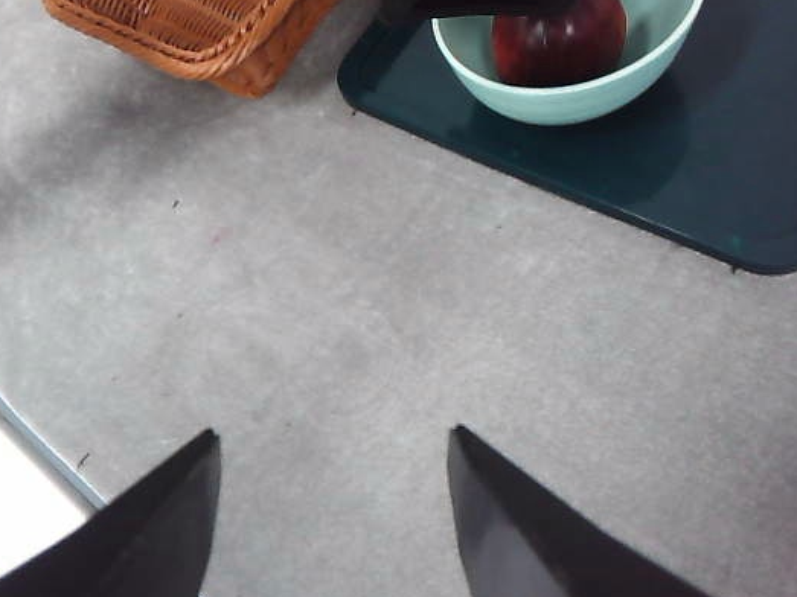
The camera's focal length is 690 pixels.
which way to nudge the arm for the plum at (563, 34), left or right The answer is right.
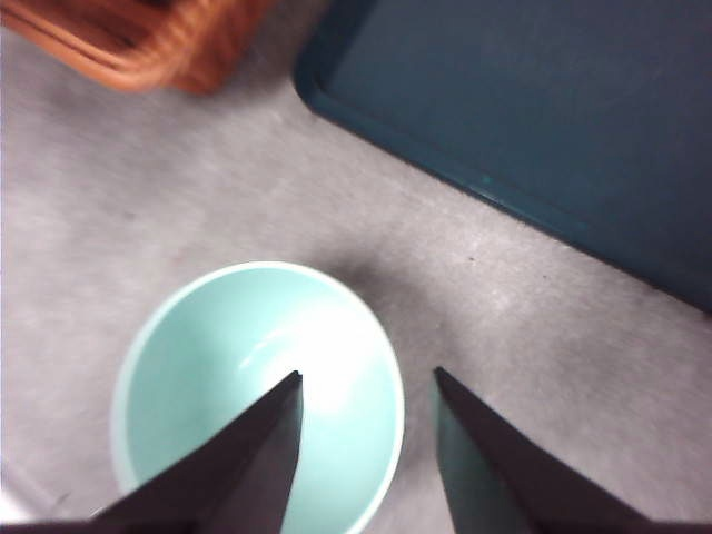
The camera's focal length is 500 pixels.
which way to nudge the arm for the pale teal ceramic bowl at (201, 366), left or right The answer is left.
